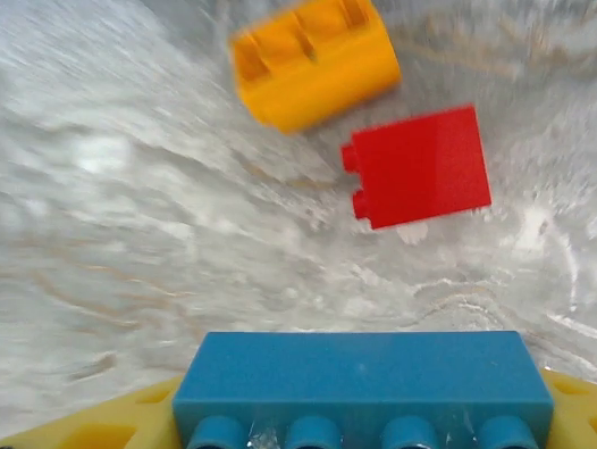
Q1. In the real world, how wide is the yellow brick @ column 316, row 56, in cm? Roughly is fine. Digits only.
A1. 5

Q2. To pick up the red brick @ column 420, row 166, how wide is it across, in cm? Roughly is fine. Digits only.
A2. 4

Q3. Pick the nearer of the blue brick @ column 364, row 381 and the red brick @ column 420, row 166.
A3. blue brick

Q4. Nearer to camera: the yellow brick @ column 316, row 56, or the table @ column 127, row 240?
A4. yellow brick

